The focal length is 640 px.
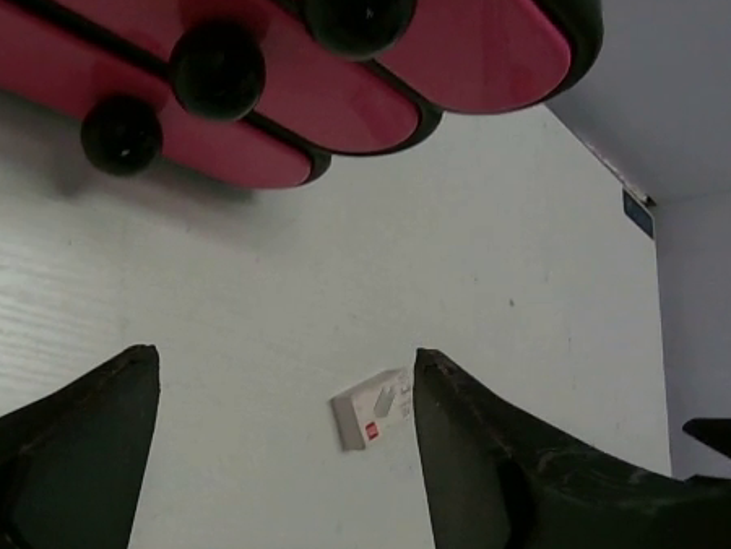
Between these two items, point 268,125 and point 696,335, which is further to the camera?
point 696,335

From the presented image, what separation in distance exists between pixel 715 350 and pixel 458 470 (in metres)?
0.839

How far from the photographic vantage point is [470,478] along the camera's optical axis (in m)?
0.097

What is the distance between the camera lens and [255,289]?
0.321 meters

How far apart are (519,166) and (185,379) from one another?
39.7 cm

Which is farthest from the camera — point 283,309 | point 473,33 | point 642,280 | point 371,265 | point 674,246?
point 674,246

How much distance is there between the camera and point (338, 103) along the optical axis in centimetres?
23.7

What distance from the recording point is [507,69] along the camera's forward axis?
212 millimetres

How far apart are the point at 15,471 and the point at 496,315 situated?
0.456m

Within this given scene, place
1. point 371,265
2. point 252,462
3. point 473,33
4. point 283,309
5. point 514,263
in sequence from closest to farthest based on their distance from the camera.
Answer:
1. point 473,33
2. point 252,462
3. point 283,309
4. point 371,265
5. point 514,263

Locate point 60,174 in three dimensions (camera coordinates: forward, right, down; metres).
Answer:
(0.250, -0.124, -0.041)

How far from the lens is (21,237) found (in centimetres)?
23.4

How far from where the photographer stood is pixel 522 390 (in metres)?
0.522

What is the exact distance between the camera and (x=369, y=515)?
361 mm

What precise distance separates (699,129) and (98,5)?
702 mm

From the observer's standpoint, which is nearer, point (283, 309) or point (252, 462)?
point (252, 462)

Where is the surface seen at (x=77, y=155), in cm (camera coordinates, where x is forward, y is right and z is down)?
(25.7, -12.0, -5.0)

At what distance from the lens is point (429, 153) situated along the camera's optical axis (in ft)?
1.542

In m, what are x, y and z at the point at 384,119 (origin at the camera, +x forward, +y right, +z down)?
(0.247, 0.007, -0.059)

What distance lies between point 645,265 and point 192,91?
74.1 centimetres

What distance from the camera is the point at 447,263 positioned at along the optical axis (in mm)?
465

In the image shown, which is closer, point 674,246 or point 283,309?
point 283,309

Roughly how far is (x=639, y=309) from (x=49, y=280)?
2.284ft
